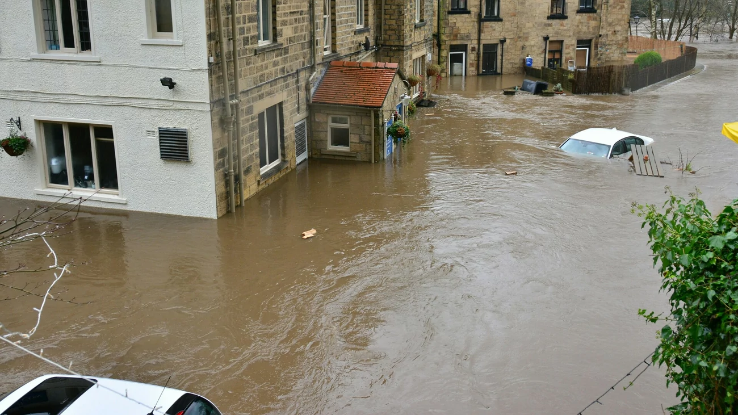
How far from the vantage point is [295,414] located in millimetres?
8758

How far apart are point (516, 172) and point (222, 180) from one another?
8428 mm

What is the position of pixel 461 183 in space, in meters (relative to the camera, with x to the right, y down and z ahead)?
(2.43, -0.62, 18.42)

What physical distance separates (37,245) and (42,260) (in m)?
1.01

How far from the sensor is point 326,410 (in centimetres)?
885

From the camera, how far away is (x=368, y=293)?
473 inches

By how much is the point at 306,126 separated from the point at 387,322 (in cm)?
1045

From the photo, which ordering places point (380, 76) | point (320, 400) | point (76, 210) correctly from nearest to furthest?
point (320, 400), point (76, 210), point (380, 76)

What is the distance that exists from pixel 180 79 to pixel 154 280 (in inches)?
168

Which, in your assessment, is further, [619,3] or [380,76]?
[619,3]

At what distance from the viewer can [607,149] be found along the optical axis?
2058cm

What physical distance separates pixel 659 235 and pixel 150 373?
6753mm

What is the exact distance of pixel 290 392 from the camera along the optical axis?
9227 millimetres

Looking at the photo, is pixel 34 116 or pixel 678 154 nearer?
pixel 34 116

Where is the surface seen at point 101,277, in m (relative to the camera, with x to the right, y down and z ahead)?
(-4.77, 1.24, 12.52)

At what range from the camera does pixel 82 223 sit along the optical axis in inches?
589

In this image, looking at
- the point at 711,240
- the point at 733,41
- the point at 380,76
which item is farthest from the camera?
the point at 733,41

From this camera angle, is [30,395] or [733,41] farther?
[733,41]

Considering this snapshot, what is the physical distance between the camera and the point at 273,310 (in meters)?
11.4

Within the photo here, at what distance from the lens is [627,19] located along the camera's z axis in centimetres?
4050

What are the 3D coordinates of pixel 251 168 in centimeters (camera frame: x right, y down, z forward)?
(-276, -91, 1656)

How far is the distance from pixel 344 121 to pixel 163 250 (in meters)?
8.04

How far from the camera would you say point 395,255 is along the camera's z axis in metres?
13.6
